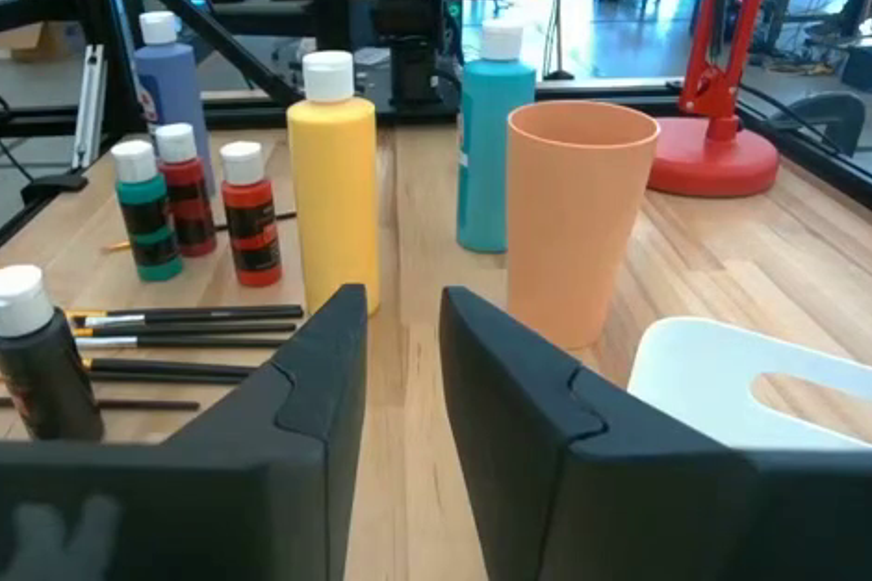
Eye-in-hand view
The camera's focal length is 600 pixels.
Trading the positions of the white cap at [12, 292] and the cup, which of them, the white cap at [12, 292] or the cup, moves to the left?
the cup
If you reflected this image in a mirror held along its bottom edge, would the reflection show the cup to the right or left of the yellow bottle at [333, 117]?
right
Setting something down next to the teal bottle at [140, 180] but not between the teal bottle at [140, 180] and the yellow bottle at [333, 117], which side of the teal bottle at [140, 180] should it go, right or left?
left
Which way would a fan aimed from the teal bottle at [140, 180] at the white-capped blue bottle at [498, 78] push the air, right or left as seen by the camera?
right
If the arm drove the camera straight at either of the teal bottle at [140, 180] or the white cap at [12, 292] at the same speed, which would leave less time to stop before impact?
the white cap
For which would a laser rangefinder at the camera measure a shorter light flight time: the white-capped blue bottle at [498, 78] or the white cap at [12, 292]?
the white cap
